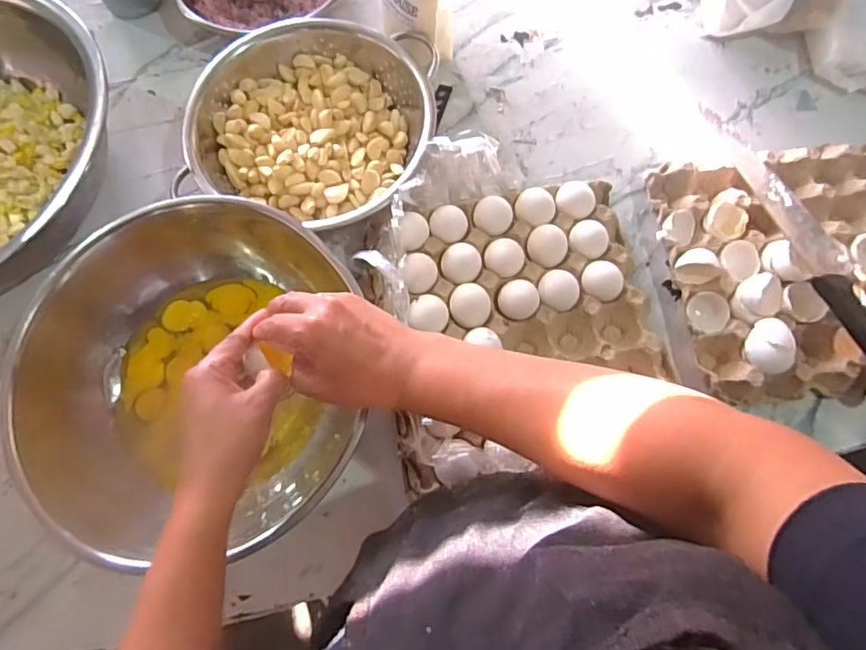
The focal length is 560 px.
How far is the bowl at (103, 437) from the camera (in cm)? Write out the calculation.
Endpoints: (146, 206), (143, 571)
Physical size ≈ 35.8 cm
Size in the image = √((146 − 143)² + (571 − 206)²) = 365 px
Distance from the camera = focal length × physical size / size in the image = 560 × 35.8 / 365 = 54.9 cm
